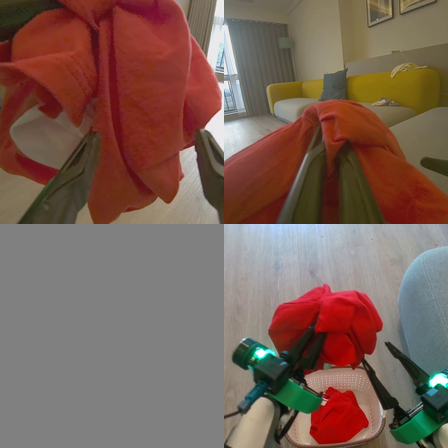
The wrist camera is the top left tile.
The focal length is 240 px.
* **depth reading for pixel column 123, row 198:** 0.138 meters
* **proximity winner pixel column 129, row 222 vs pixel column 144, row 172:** pixel column 144, row 172
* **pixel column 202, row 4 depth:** 3.283 meters
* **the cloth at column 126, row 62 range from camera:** 0.121 meters
